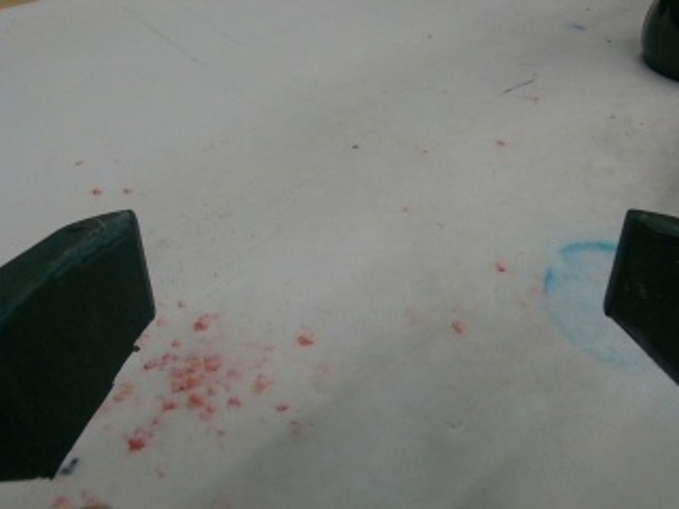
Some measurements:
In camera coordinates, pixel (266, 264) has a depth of 157 millimetres.
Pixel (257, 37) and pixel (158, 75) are 66 millimetres apart.
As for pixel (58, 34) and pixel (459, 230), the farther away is pixel (58, 34).
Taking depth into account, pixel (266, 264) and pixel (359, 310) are 37 millimetres apart.
